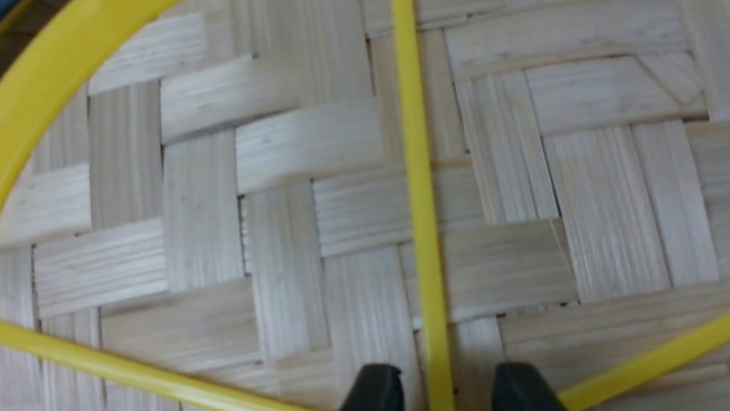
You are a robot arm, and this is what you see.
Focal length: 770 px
Q: Tell me the distance from the viewpoint to the lid at (285, 184).
1. 0.08 m
2. 0.15 m
A: 2
Q: Depth of the point at (601, 291) from the viewer?
1. 0.39 m
2. 0.13 m
3. 0.23 m
A: 2
Q: Please report the distance between the lens and the point at (16, 202).
1. 0.16 m
2. 0.33 m
A: 1
Q: From where the camera stands, is the point at (550, 326) or the point at (279, 42) closer?
1. the point at (279, 42)
2. the point at (550, 326)
A: 2
Q: In this image, is the point at (245, 384) over 0.35 m away from the camera?
1. Yes
2. No
A: 2
Q: Distance of the point at (109, 219) from the lens?
1. 0.16 m
2. 0.08 m
3. 0.31 m
A: 1
